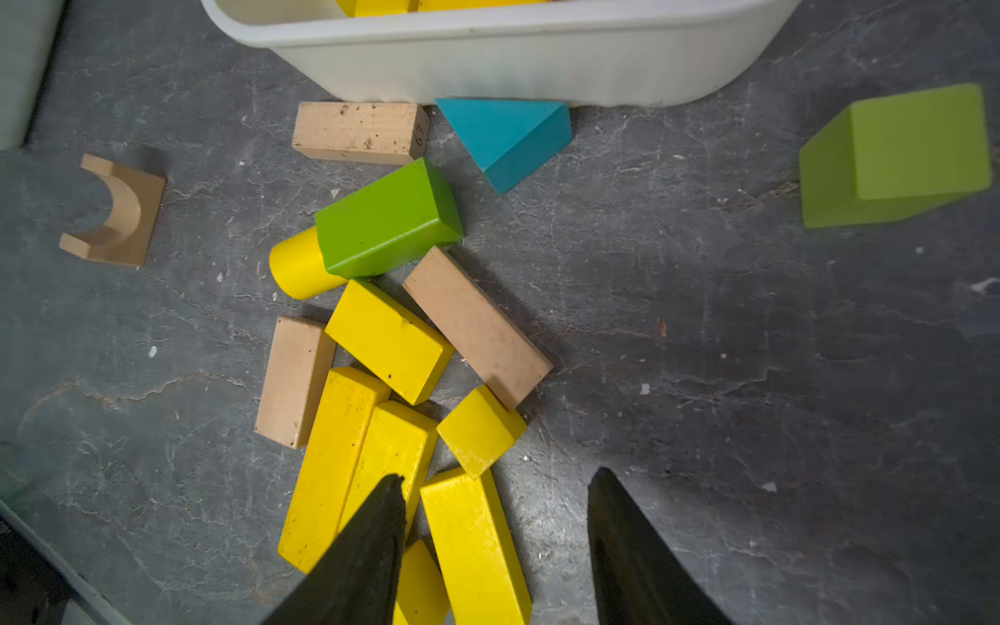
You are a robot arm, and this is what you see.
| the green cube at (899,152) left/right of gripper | Right. |
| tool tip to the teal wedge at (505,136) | 122 mm. |
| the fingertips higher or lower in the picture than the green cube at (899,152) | Lower. |
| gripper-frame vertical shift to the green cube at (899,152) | Up by 78 mm. |
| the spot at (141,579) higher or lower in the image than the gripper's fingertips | Lower. |
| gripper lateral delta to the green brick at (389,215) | Left by 46 mm. |
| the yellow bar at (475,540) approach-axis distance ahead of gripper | 29 mm. |
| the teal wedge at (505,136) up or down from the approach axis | Up. |
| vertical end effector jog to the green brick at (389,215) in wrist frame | Up by 51 mm. |
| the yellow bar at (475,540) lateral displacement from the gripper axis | Left by 8 mm. |
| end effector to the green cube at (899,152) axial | 50 mm. |
